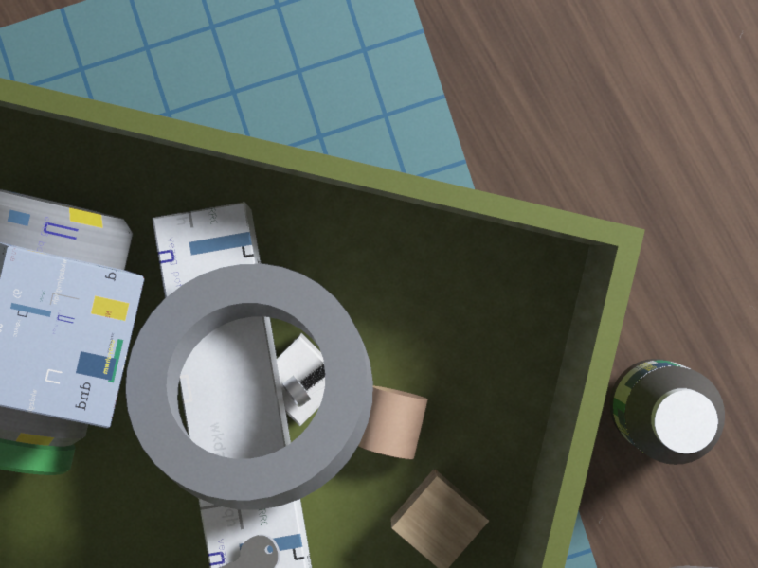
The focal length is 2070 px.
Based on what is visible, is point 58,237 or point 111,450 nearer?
point 58,237

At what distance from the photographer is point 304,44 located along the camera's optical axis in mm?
1083

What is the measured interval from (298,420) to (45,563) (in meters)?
0.158

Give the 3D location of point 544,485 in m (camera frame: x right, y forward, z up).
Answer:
(0.083, 1.036, -0.101)

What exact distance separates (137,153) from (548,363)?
0.241 m

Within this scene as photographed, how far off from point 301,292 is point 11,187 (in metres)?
0.189

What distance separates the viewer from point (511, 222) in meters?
1.010

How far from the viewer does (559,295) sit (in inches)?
42.70

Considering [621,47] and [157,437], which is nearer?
[157,437]

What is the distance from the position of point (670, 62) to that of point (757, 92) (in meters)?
0.049

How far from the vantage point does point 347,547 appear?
3.564 feet

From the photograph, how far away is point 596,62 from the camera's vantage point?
1088mm

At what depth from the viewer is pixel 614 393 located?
108.0 cm

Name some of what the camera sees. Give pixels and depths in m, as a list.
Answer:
- cube [439, 520]: 1.052 m

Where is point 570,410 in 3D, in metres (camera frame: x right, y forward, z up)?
(0.093, 1.001, -0.061)

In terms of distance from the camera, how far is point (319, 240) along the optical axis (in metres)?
1.082

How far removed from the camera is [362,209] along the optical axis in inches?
42.61

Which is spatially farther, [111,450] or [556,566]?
[111,450]
